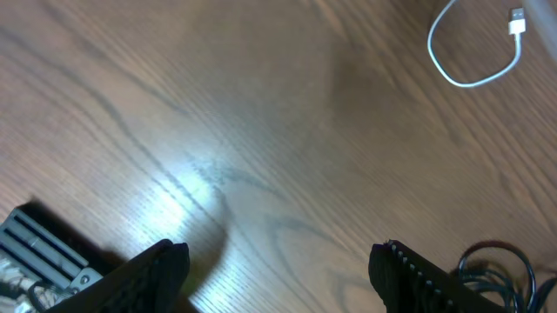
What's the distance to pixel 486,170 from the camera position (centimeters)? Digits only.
33.6

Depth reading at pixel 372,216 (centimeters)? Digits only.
34.2

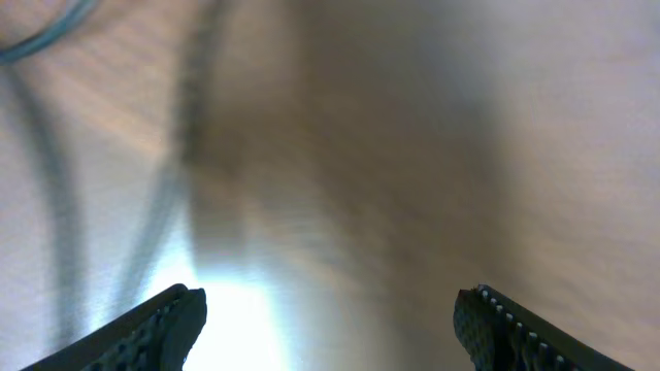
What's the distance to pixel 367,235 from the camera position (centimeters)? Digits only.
16.5

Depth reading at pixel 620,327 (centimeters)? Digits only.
20.5

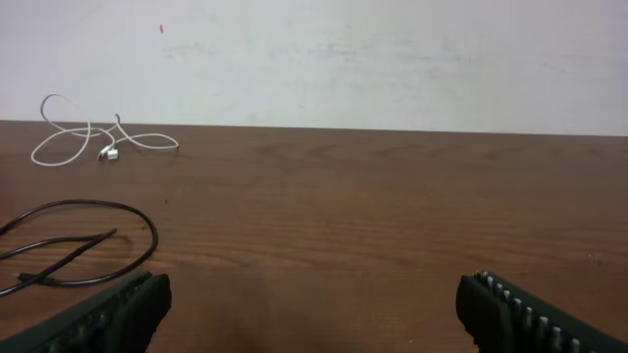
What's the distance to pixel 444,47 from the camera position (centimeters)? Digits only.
56.0

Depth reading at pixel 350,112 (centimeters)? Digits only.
60.7

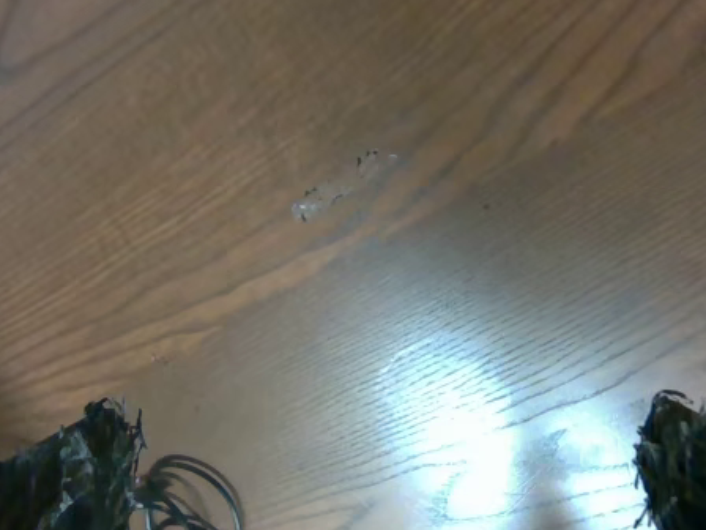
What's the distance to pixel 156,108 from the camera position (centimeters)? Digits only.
35.9

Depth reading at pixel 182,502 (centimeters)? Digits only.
44.6

